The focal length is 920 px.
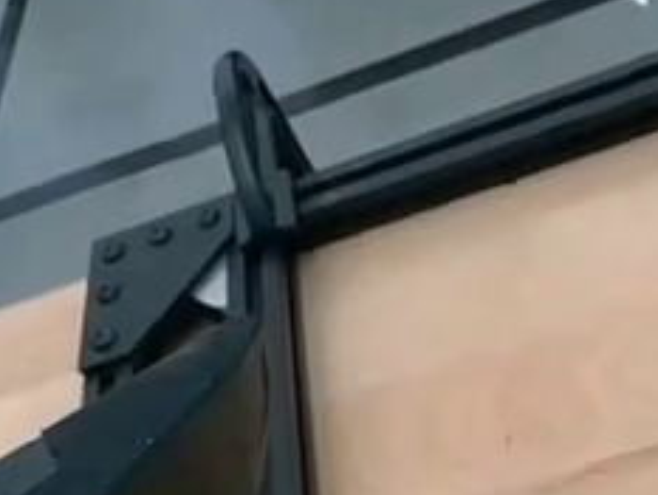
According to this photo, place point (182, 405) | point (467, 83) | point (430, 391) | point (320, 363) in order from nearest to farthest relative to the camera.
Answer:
point (182, 405) < point (430, 391) < point (320, 363) < point (467, 83)

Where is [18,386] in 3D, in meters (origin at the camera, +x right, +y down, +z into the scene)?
(-0.119, 0.053, 0.369)

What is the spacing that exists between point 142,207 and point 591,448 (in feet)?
5.057

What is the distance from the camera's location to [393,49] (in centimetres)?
173.6

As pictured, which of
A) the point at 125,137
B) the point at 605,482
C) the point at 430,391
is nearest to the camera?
the point at 605,482

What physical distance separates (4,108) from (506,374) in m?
2.059

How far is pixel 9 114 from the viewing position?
2128mm

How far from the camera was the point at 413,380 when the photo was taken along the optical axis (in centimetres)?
30.3

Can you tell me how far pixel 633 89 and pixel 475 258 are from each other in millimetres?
83

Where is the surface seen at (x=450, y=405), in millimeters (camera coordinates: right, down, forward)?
(39, 50, 293)

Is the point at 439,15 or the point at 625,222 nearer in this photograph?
the point at 625,222

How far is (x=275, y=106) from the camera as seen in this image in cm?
38.5

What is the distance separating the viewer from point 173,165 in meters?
1.779

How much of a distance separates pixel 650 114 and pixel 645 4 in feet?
4.386

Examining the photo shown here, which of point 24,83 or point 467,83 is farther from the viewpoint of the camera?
point 24,83

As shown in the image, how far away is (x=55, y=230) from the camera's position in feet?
5.921

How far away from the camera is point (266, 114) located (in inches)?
14.53

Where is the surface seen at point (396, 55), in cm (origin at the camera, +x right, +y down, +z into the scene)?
(13.1, -36.4, 172.1)

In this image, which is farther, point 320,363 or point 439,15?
point 439,15

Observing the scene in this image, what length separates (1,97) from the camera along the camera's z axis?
218.8 cm

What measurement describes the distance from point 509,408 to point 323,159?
135.6cm

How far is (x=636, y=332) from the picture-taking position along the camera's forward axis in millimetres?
281
